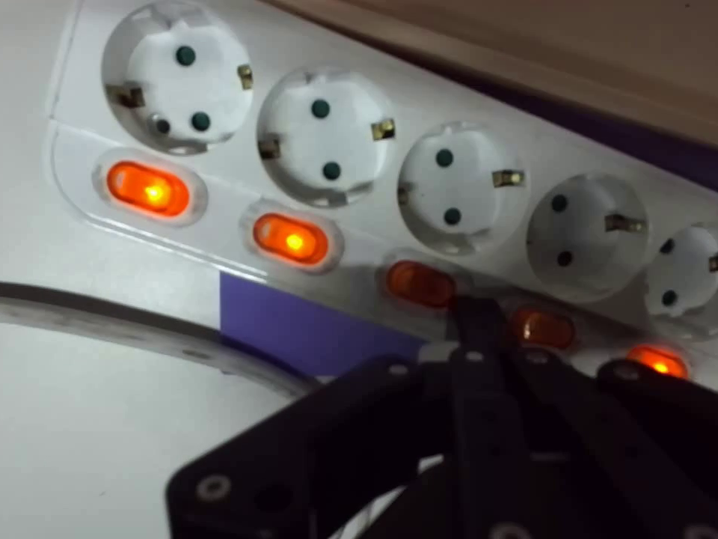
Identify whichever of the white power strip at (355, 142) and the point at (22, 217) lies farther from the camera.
The point at (22, 217).
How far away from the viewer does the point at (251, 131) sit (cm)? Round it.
Approx. 15 cm.
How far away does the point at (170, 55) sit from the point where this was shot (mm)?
Approx. 154 mm.
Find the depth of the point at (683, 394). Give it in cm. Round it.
Approx. 11 cm.
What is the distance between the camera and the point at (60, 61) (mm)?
Approx. 144 mm.
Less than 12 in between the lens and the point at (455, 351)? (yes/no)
Yes.
